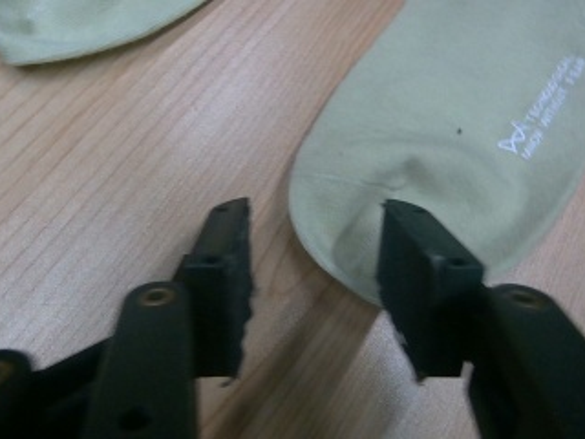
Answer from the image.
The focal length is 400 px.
Looking at this photo, is the point at <4, 266> or the point at <452, 123> farther from where the picture was taken? -> The point at <452, 123>
Looking at this photo, is the point at <423, 139> or the point at <468, 297> farther from where the picture was taken? -> The point at <423, 139>
Looking at this photo, is the point at <68, 321> or the point at <434, 35> farther from where the picture was taken? -> The point at <434, 35>
Estimate the true distance between the point at <452, 123> and the point at <434, 35>. -> 4 cm
What is the depth value of the point at <468, 154>? -> 12 cm
